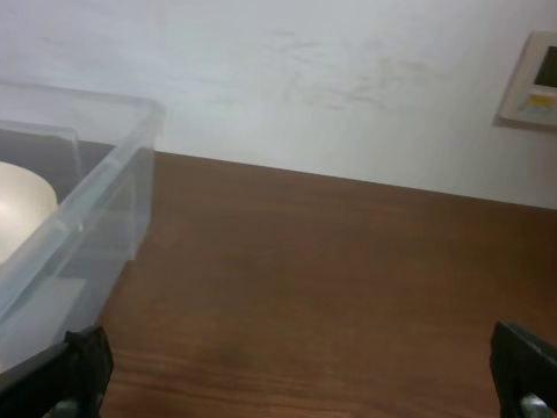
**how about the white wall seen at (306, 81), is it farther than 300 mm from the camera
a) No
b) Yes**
b) Yes

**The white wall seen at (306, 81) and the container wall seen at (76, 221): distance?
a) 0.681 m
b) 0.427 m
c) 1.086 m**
b) 0.427 m

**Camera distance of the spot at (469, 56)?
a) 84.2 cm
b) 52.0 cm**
b) 52.0 cm

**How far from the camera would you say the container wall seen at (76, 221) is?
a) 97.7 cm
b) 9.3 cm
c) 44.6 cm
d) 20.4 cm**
d) 20.4 cm

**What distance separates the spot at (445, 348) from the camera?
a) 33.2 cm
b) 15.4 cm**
a) 33.2 cm

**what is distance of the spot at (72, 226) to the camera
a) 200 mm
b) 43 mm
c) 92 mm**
a) 200 mm

